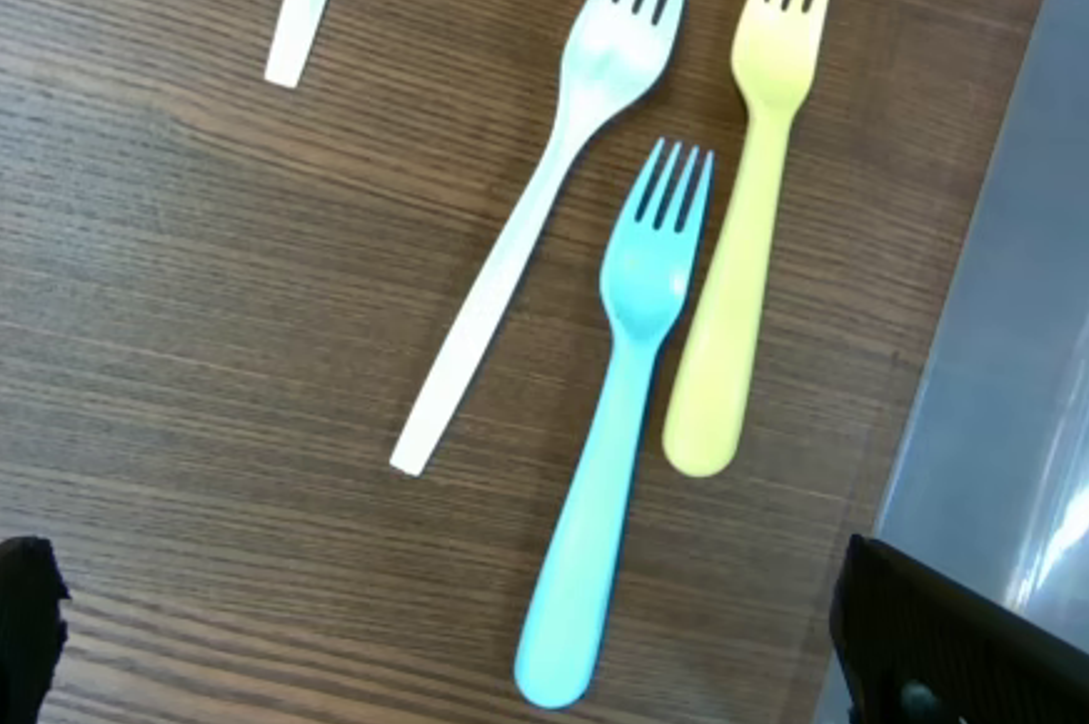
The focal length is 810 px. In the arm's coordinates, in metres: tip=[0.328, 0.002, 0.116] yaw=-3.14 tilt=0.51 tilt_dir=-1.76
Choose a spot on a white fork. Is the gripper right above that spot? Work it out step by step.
White fork: pixel (625, 31)
Going straight down, the gripper lands at: (396, 432)
Offset right in the image ≈ 0.060 m
Offset up in the image ≈ 0.110 m
Image right, in the arm's axes = (cos(yaw), sin(yaw)) = (cos(-3.14), sin(-3.14)) = (-1.000, -0.002)
Image up, in the arm's axes = (-sin(yaw), cos(yaw)) = (0.002, -1.000)
Move = offset right × image right + offset up × image up = 0.060 × (-1.000, -0.002) + 0.110 × (0.002, -1.000) = (-0.060, -0.110) m
New position = tip + move = (0.328, 0.002) + (-0.060, -0.110) = (0.268, -0.108) m
Distance to move = √((-0.060)² + (-0.110)²) = 0.125 m
Lined up (within 0.02 m)? 0.125 ≥ 0.02, so no
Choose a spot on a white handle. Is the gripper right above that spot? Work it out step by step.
White handle: pixel (495, 280)
Going straight down, the gripper lands at: (396, 432)
Offset right in the image ≈ 0.027 m
Offset up in the image ≈ 0.042 m
Image right, in the arm's axes = (cos(yaw), sin(yaw)) = (cos(-3.14), sin(-3.14)) = (-1.000, -0.002)
Image up, in the arm's axes = (-sin(yaw), cos(yaw)) = (0.002, -1.000)
Move = offset right × image right + offset up × image up = 0.027 × (-1.000, -0.002) + 0.042 × (0.002, -1.000) = (-0.027, -0.042) m
New position = tip + move = (0.328, 0.002) + (-0.027, -0.042) = (0.301, -0.040) m
Distance to move = √((-0.027)² + (-0.042)²) = 0.050 m
Lined up (within 0.02 m)? 0.050 ≥ 0.02, so no
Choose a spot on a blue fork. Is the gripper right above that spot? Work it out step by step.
Blue fork: pixel (653, 248)
Going straight down, the gripper lands at: (396, 432)
Offset right in the image ≈ 0.071 m
Offset up in the image ≈ 0.052 m
Image right, in the arm's axes = (cos(yaw), sin(yaw)) = (cos(-3.14), sin(-3.14)) = (-1.000, -0.002)
Image up, in the arm's axes = (-sin(yaw), cos(yaw)) = (0.002, -1.000)
Move = offset right × image right + offset up × image up = 0.071 × (-1.000, -0.002) + 0.052 × (0.002, -1.000) = (-0.071, -0.052) m
New position = tip + move = (0.328, 0.002) + (-0.071, -0.052) = (0.257, -0.050) m
Distance to move = √((-0.071)² + (-0.052)²) = 0.088 m
Lined up (within 0.02 m)? 0.088 ≥ 0.02, so no
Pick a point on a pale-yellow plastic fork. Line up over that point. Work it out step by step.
Pale-yellow plastic fork: pixel (785, 11)
Going straight down, the gripper lands at: (396, 432)
Offset right in the image ≈ 0.111 m
Offset up in the image ≈ 0.122 m
Image right, in the arm's axes = (cos(yaw), sin(yaw)) = (cos(-3.14), sin(-3.14)) = (-1.000, -0.002)
Image up, in the arm's axes = (-sin(yaw), cos(yaw)) = (0.002, -1.000)
Move = offset right × image right + offset up × image up = 0.111 × (-1.000, -0.002) + 0.122 × (0.002, -1.000) = (-0.111, -0.122) m
New position = tip + move = (0.328, 0.002) + (-0.111, -0.122) = (0.217, -0.120) m
Distance to move = √((-0.111)² + (-0.122)²) = 0.165 m
Already lined up (within 0.02 m)? 0.165 ≥ 0.02, so no
